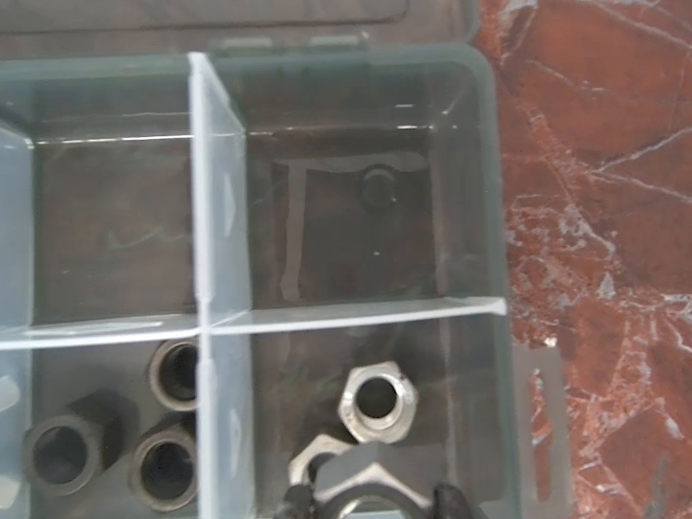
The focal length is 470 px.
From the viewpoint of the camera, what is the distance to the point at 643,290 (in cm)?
17.0

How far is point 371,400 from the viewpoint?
0.527 ft

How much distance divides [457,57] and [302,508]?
10.6 centimetres

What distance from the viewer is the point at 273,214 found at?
0.543 feet

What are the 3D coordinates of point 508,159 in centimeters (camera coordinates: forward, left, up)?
(17.1, -6.1, 3.5)

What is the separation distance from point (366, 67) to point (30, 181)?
121 millimetres

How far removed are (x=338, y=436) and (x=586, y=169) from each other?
0.420ft

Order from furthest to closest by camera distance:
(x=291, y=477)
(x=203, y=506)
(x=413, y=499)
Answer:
1. (x=291, y=477)
2. (x=203, y=506)
3. (x=413, y=499)

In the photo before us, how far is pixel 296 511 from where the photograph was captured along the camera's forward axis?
0.082 m

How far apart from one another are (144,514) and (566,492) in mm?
132

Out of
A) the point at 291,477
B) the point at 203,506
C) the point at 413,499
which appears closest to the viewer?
the point at 413,499

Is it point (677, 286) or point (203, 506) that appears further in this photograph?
point (677, 286)

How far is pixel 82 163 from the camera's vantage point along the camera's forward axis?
16.6 cm

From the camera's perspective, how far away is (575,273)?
6.69 inches

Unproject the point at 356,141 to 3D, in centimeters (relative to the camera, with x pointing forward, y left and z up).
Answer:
(16.7, -0.4, 3.9)

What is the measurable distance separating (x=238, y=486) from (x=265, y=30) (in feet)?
0.468

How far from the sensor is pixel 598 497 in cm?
16.7

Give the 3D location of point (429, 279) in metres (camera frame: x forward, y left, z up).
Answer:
(0.166, -0.030, -0.007)

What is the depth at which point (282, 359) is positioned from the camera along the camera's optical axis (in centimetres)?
16.4

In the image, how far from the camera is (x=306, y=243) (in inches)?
6.52

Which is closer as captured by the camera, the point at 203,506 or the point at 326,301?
the point at 203,506

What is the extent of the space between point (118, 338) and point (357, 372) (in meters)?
0.074

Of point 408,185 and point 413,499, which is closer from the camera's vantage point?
point 413,499
